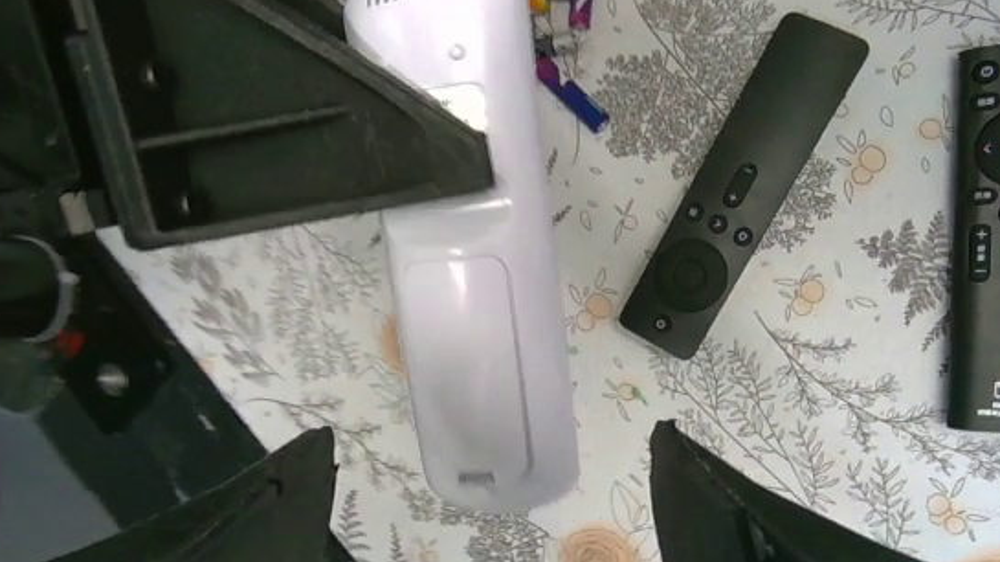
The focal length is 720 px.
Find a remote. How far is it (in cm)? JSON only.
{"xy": [806, 68], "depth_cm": 29.7}
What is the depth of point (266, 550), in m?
0.103
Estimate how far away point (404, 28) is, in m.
0.162
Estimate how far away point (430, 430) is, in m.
0.194
